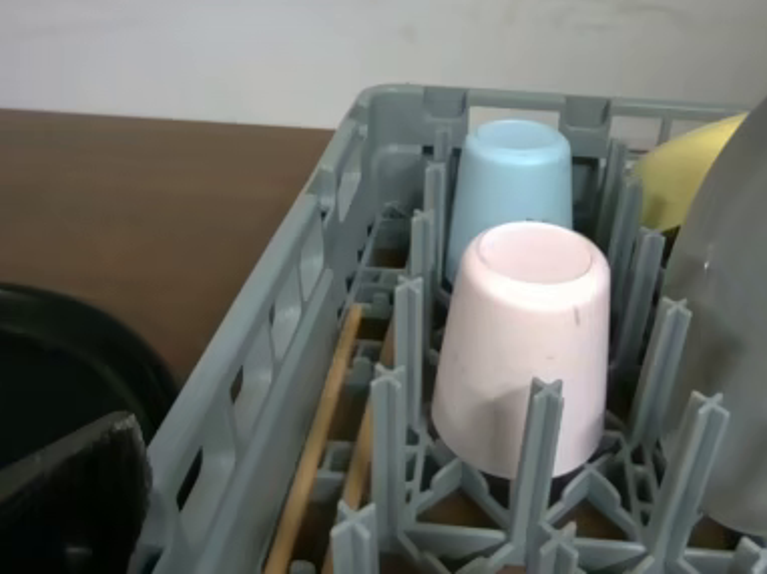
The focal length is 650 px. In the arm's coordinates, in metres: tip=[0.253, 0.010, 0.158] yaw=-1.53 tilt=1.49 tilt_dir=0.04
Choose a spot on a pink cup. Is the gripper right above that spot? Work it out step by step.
Pink cup: at (527, 330)
Where the gripper would land: below the image
Gap right in the image: about 0.027 m
Gap up in the image: about 0.115 m
Image right, in the arm's axes = (cos(yaw), sin(yaw)) = (cos(-1.53), sin(-1.53)) = (0.041, -0.999)
Image up, in the arm's axes = (-sin(yaw), cos(yaw)) = (0.999, 0.041)
Move = gap right * image right + gap up * image up = 0.027 * (0.041, -0.999) + 0.115 * (0.999, 0.041) = (0.116, -0.022) m
Target = tip + move = (0.253, 0.010) + (0.116, -0.022) = (0.369, -0.012) m
Length of the move = sqrt(0.116^2 + (-0.022)^2) = 0.118 m
Lined up (within 0.02 m)? 0.118 >= 0.02, so no
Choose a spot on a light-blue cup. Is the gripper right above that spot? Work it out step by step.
Light-blue cup: at (513, 189)
Where the gripper would land: below the image
Gap right in the image: about 0.029 m
Gap up in the image: about 0.227 m
Image right, in the arm's axes = (cos(yaw), sin(yaw)) = (cos(-1.53), sin(-1.53)) = (0.041, -0.999)
Image up, in the arm's axes = (-sin(yaw), cos(yaw)) = (0.999, 0.041)
Move = gap right * image right + gap up * image up = 0.029 * (0.041, -0.999) + 0.227 * (0.999, 0.041) = (0.228, -0.020) m
Target = tip + move = (0.253, 0.010) + (0.228, -0.020) = (0.481, -0.010) m
Length of the move = sqrt(0.228^2 + (-0.020)^2) = 0.229 m
Lined up (within 0.02 m)? 0.229 >= 0.02, so no
